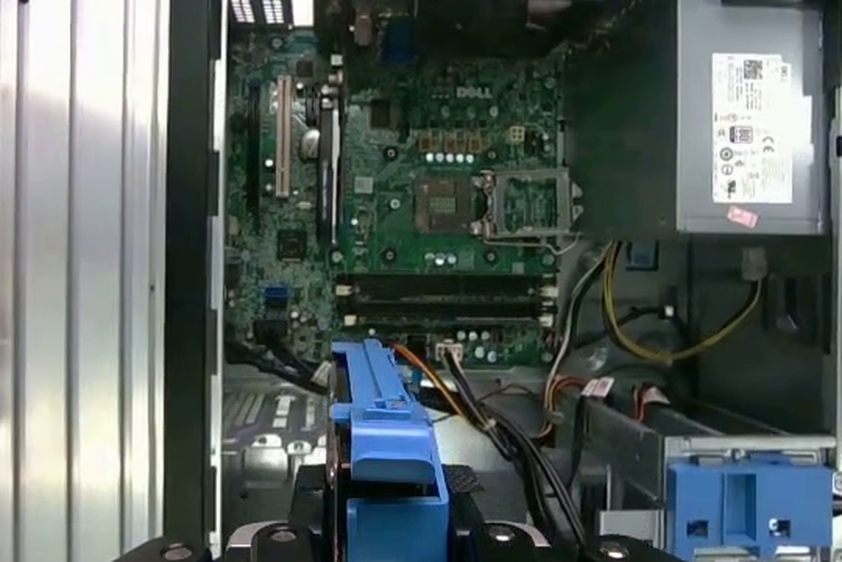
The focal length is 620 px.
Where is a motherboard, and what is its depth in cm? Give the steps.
Position in the image: (401, 208)
Opposite edges: (392, 340), (404, 64)
Span in pixels = sqrt((404 - 392)^2 + (340 - 64)^2) = 276 px
True span ≈ 20.2 cm
Distance from the camera = focal length * true span / span in pixels = 620 * 20.2 / 276 = 45.4 cm
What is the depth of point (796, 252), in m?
0.344
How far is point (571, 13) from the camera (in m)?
0.339
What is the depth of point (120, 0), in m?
0.468
